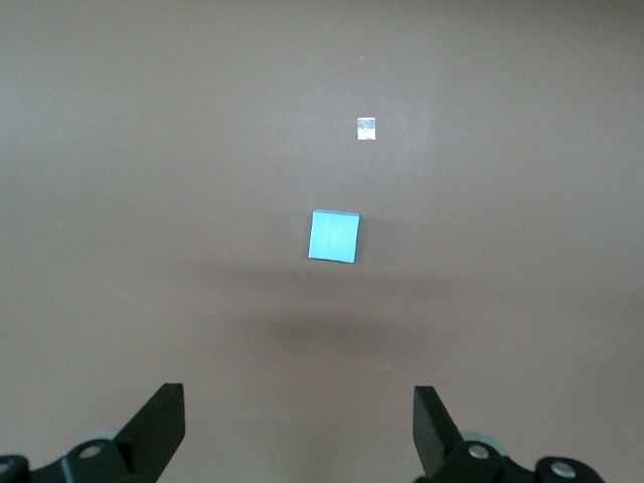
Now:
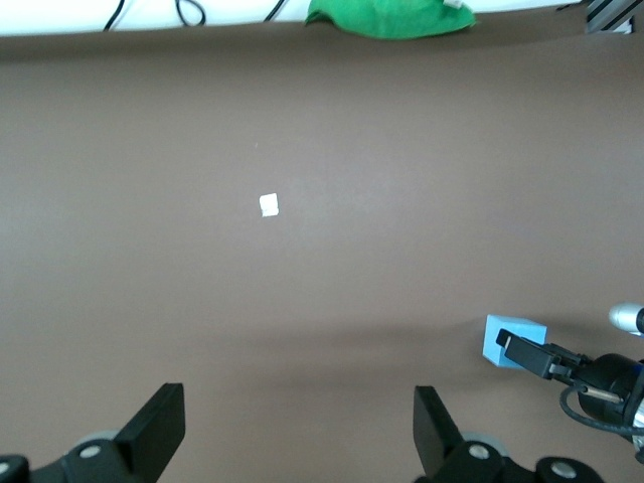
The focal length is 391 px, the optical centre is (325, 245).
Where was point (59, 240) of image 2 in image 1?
[130, 138]
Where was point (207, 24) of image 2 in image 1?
out of view
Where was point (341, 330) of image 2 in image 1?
[422, 274]
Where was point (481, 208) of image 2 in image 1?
[599, 164]
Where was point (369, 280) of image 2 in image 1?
[461, 225]
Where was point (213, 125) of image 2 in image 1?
[316, 26]
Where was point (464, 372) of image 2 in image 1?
[541, 334]
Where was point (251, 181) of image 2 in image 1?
[349, 99]
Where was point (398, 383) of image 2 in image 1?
[471, 335]
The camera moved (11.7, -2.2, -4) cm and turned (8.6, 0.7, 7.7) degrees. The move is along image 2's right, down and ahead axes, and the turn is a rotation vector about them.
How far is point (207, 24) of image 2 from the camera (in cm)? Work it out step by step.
Same point in image 1: out of view, so can't triangulate
Depth ≈ 58.0 cm
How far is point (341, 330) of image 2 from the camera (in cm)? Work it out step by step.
Same point in image 1: (422, 274)
Lens distortion: small
With the camera's turn undone = (422, 274) rotated by (-8.6, -0.7, -7.7) degrees = (426, 320)
Shift in x = 426 − 341 = 85 px
Pixels from centre = 426 − 325 = 101 px
Depth = (focal length × move right − pixels from centre × move ahead) ÷ shift = (391 × 11.7 − 101 × (-4)) ÷ 85 = (4574.7 − (-404)) ÷ 85 = 4978.7 ÷ 85 = 58.6 cm
